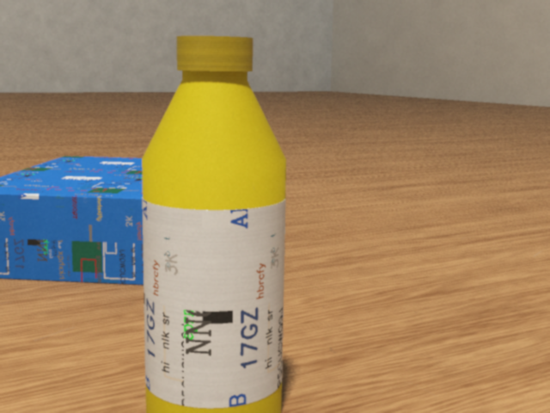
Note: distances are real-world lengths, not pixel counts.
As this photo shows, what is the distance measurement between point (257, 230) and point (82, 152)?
0.98 m

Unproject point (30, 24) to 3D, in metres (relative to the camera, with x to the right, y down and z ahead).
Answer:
(-1.090, -0.810, 3.307)

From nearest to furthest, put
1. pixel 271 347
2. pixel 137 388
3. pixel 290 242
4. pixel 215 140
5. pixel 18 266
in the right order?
pixel 215 140, pixel 271 347, pixel 137 388, pixel 18 266, pixel 290 242

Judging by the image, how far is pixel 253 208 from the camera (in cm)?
28.1

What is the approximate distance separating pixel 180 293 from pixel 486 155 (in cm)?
107.2

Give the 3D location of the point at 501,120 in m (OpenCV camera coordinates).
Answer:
(0.641, -0.242, 2.099)

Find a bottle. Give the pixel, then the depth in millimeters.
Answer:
(214, 241), 278 millimeters

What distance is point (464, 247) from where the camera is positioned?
2.033ft

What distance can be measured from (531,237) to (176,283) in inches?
18.22

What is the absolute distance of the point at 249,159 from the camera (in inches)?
10.94

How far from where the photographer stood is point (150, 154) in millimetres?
286

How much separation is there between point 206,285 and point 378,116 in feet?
6.42

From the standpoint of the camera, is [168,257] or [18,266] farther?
[18,266]

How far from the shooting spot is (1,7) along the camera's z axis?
323.3 cm

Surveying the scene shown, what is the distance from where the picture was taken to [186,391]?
290 millimetres

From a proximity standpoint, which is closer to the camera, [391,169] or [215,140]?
[215,140]

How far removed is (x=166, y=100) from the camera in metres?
2.90

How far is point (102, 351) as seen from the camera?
384 millimetres
